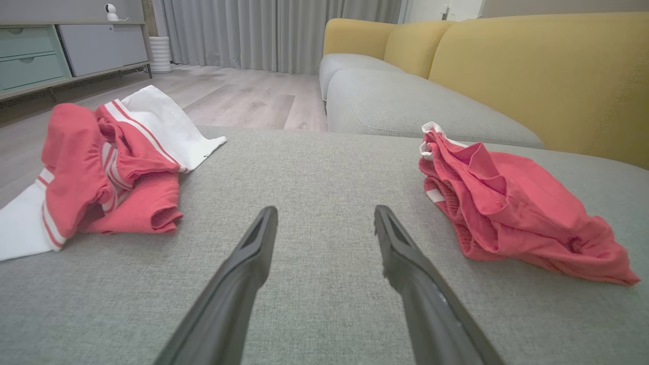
**Do you think the spot at pixel (178, 258) or the spot at pixel (317, 103) is closer to the camera?**
The spot at pixel (178, 258).

**camera distance: the spot at pixel (348, 22) less than the spot at pixel (541, 306)?**
No.

**How far is the spot at pixel (333, 236) located from the spot at pixel (560, 241)? Give it in inches.**
6.5 in.

**Tell me how far into the scene the spot at pixel (418, 186) sits, measured from the camera. Give it in inches.**
11.1 in.

**Work out how far the spot at pixel (560, 241) is from the camera's viewpoint. Give it in inches.**
6.7 in.

**Checking: how far is the spot at pixel (418, 186) from the spot at pixel (348, 22)? Give it in inches.**
108.3 in.

**What's the distance to the spot at pixel (333, 236) from the camera position? Give it in inches.**
8.2 in.

